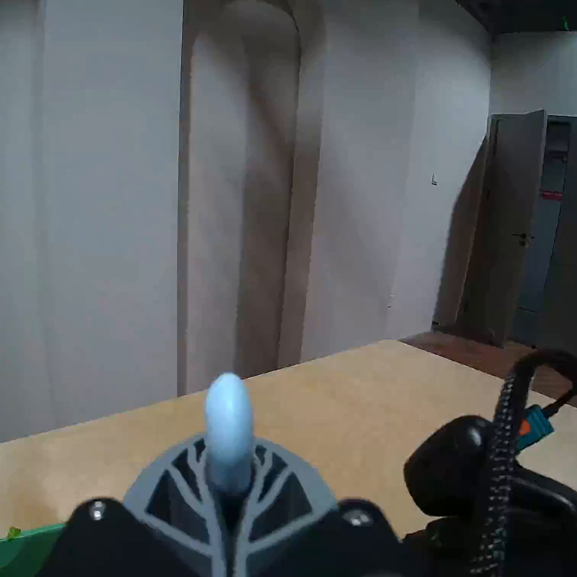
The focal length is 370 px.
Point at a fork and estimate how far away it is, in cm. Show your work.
Position in the image: (228, 426)
Endpoints: (205, 435), (253, 433)
Size in pixels = √((253 - 205)² + (435 - 433)²) = 48 px
Actual size ≈ 1.3 cm
Depth = focal length × actual size / size in pixels = 370 × 1.3 / 48 = 10.0 cm
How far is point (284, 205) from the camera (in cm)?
203.0
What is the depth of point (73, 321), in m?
1.344
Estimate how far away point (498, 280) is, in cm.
343.3
